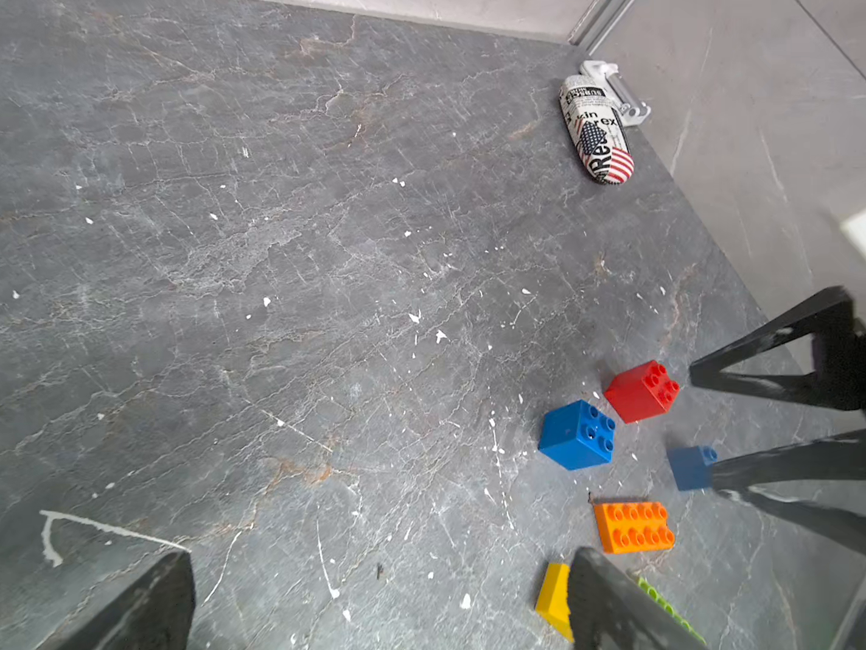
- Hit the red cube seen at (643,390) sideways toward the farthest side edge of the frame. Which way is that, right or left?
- Left.
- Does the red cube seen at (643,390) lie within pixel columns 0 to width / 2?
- No.
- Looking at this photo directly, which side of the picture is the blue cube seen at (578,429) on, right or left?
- Right.
